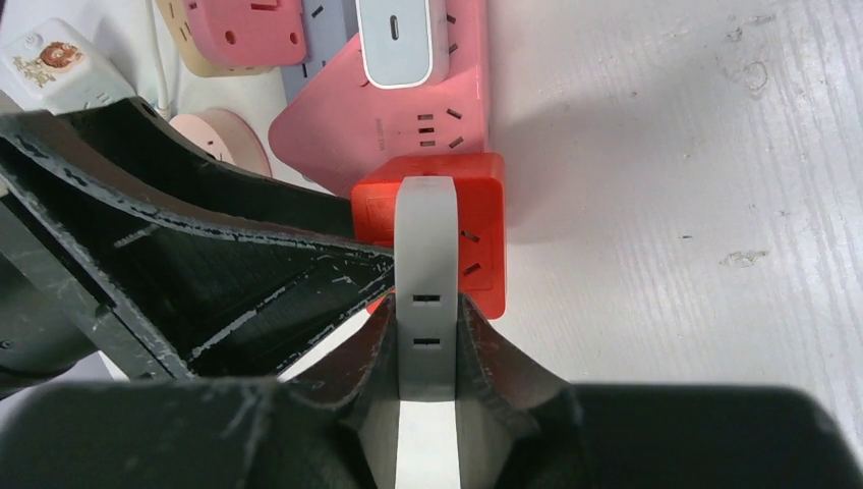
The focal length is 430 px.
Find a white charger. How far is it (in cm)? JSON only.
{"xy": [403, 24], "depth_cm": 16.7}
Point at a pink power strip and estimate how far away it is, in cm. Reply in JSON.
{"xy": [351, 124], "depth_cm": 22.1}
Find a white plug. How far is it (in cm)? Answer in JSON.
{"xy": [70, 80], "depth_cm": 34.6}
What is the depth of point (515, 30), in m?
0.213
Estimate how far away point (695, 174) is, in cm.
19.5
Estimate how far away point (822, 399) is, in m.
0.030
